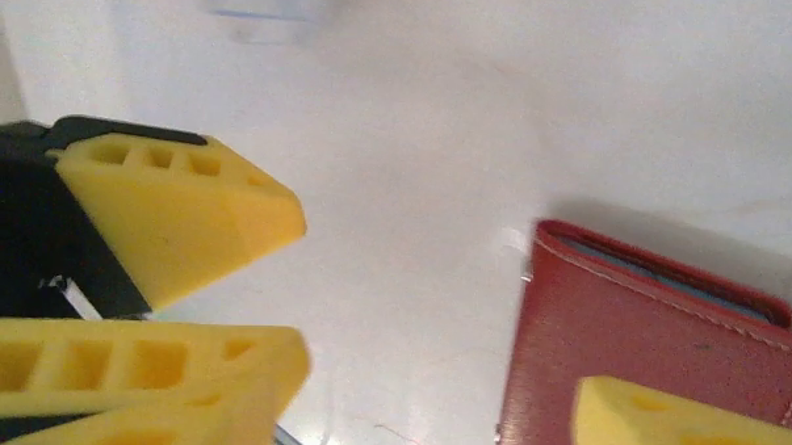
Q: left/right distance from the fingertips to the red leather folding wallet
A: right by 5.3 cm
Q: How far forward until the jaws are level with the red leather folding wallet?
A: 5.0 cm
